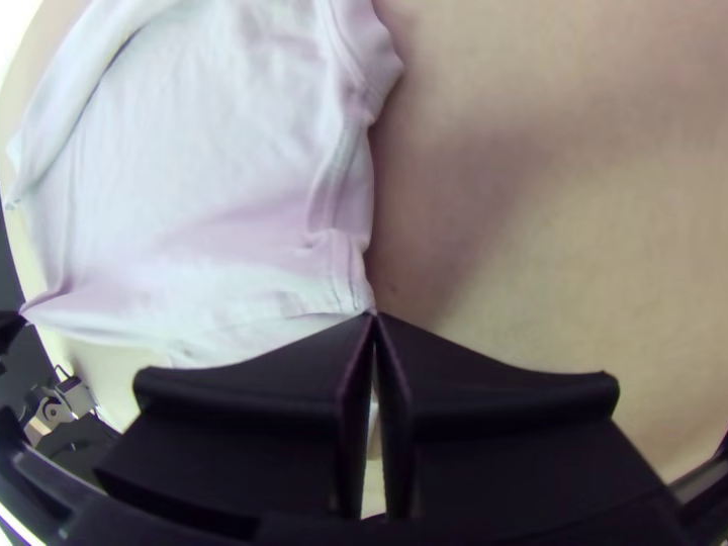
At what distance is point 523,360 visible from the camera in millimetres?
170

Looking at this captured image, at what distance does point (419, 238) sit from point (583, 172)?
0.278ft

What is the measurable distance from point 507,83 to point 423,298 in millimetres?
112

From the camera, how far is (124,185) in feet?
0.757

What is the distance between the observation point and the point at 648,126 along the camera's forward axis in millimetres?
107

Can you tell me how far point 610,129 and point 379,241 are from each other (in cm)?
12.5

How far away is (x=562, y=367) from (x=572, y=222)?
8.1cm

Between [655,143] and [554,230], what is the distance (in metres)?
0.068

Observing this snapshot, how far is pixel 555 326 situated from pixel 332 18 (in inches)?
7.38

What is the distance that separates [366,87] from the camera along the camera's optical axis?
133mm

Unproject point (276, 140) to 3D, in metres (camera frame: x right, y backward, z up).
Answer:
(-0.046, -0.166, 0.068)

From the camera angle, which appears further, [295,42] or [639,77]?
[295,42]

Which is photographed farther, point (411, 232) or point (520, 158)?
point (411, 232)

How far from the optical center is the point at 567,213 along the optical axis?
0.137m

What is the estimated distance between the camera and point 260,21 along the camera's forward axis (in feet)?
0.489

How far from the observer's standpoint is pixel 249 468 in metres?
0.035

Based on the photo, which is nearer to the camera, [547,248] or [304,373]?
[304,373]

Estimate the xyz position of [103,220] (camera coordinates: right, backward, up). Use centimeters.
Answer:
(-24.7, -25.9, 4.0)

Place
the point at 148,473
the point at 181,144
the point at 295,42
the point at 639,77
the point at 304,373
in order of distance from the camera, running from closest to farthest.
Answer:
the point at 148,473 < the point at 304,373 < the point at 639,77 < the point at 295,42 < the point at 181,144

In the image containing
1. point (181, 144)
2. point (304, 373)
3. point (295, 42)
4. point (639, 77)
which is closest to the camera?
point (304, 373)

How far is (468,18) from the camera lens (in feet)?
0.390

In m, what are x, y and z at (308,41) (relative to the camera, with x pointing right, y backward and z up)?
(-0.029, -0.145, 0.115)

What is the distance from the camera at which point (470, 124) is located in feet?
0.452
